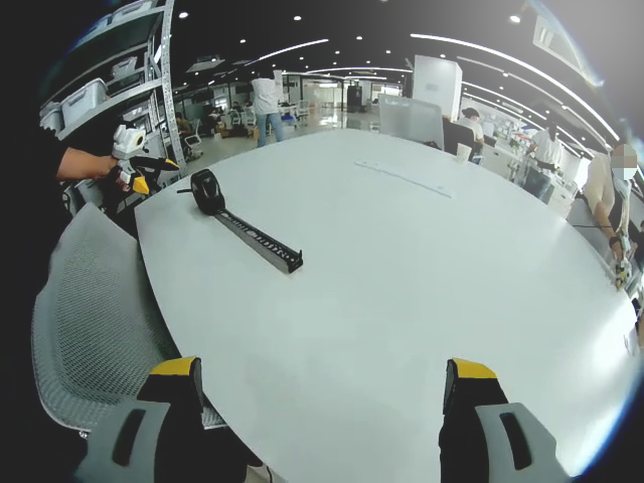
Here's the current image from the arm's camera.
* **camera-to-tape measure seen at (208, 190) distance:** 362 mm
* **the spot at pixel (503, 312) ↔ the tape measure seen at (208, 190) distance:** 530 mm
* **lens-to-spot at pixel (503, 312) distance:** 198 mm
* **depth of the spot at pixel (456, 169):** 536 mm
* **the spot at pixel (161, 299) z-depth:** 230 mm
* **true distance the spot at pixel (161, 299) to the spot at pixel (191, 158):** 3841 mm
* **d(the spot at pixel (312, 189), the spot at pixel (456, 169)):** 474 mm
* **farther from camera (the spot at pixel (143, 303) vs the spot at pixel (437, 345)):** The spot at pixel (143, 303)
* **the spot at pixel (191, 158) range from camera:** 2925 mm
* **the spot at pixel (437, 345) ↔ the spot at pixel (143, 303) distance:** 399 mm
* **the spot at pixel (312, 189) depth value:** 415 mm
